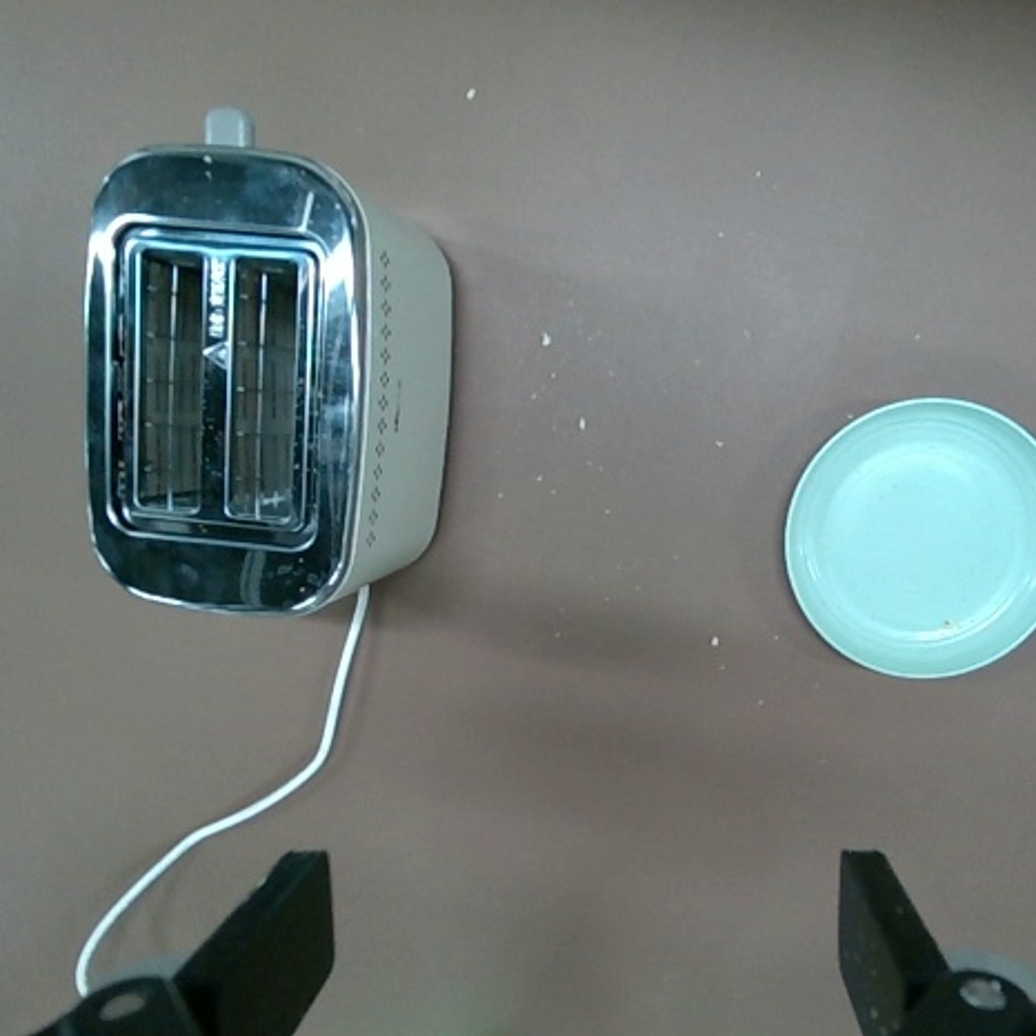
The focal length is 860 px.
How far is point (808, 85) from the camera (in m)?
0.583
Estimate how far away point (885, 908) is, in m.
0.127
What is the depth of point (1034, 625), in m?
0.626
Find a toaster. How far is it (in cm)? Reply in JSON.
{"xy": [267, 316], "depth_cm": 46.4}
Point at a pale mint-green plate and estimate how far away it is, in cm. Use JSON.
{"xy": [930, 516], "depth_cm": 61.2}
